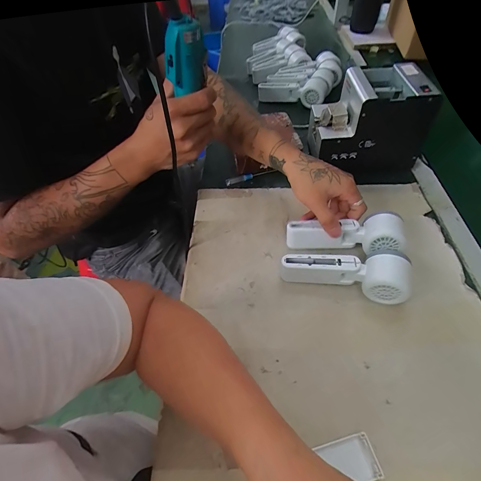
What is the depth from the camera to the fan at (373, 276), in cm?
40.4
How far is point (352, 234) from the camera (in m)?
0.415
